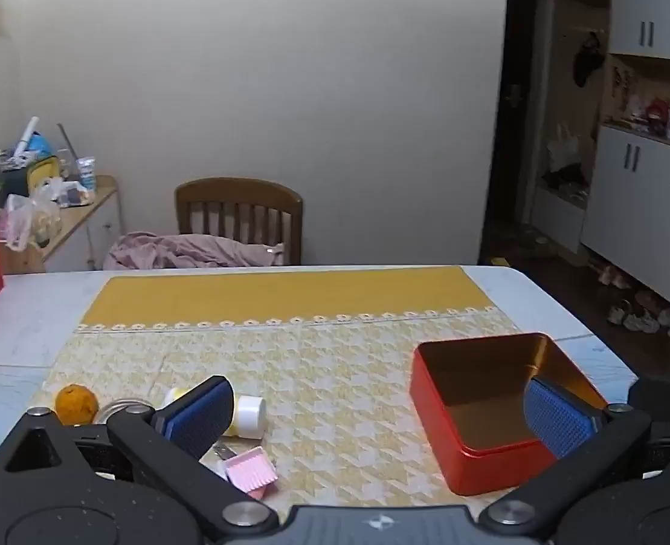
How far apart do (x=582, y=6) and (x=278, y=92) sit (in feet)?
8.854

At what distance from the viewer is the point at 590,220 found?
2540 millimetres

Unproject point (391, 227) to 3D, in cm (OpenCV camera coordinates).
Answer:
(19.7, -15.9, 157.7)

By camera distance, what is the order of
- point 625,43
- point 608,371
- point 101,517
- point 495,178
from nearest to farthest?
point 101,517, point 608,371, point 625,43, point 495,178

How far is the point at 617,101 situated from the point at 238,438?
9.458 ft

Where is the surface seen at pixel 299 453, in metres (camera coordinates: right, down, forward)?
(-0.039, 0.187, 0.444)

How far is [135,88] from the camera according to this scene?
4.083 feet

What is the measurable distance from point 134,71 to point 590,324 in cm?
230.8

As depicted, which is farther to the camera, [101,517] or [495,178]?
[495,178]

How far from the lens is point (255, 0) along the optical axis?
1200 mm

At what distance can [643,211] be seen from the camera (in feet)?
6.777

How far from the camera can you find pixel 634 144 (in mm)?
2073

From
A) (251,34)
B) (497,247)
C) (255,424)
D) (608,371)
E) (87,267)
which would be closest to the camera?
(255,424)

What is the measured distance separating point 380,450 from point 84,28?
1450 millimetres

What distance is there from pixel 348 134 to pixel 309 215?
0.983 feet

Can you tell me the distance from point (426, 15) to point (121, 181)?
3.711 ft

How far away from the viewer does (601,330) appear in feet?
6.589

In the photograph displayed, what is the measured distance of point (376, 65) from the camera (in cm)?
134.1

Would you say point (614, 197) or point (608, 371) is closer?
point (608, 371)

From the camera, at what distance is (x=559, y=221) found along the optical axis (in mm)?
2887

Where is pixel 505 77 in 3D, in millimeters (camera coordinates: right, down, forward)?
(1224, -1434, 2936)

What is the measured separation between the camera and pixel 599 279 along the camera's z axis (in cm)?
249.0

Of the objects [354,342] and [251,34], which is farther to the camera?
[251,34]
